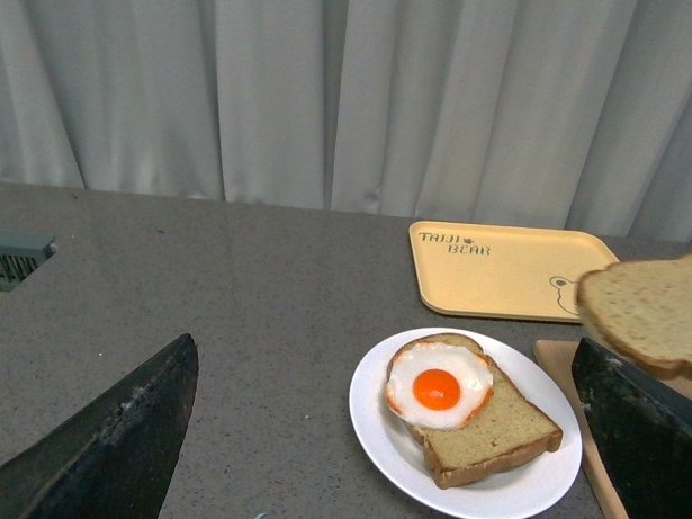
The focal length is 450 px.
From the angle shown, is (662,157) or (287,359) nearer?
(287,359)

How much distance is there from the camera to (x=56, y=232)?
666 millimetres

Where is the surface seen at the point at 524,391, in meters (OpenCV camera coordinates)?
(0.165, 0.122, 0.413)

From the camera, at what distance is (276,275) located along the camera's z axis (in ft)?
1.973

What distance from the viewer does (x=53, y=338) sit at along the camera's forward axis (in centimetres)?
47.6

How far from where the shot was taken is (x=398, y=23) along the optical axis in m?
0.613

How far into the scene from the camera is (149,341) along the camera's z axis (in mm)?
480

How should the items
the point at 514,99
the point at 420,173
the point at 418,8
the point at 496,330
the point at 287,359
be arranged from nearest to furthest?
the point at 287,359, the point at 496,330, the point at 418,8, the point at 514,99, the point at 420,173

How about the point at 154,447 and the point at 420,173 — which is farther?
the point at 420,173

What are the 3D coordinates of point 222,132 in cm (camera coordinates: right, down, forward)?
(-19.8, -20.3, 71.7)

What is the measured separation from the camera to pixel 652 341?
31.4 centimetres

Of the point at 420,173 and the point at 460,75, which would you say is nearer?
the point at 460,75

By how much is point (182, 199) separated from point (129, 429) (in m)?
0.764

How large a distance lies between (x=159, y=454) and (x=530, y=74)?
2.281 ft

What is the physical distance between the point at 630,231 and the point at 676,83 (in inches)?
9.56

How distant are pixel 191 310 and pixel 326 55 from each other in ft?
1.339

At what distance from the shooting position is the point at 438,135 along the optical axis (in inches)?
26.45

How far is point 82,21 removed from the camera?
64.6 cm

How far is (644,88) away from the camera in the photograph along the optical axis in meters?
0.642

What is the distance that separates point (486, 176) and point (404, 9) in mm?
278

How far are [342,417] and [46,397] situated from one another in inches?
10.88

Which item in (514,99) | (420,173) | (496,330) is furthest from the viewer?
(420,173)

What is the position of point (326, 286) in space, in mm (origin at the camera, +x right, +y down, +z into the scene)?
(-25, 35, 585)
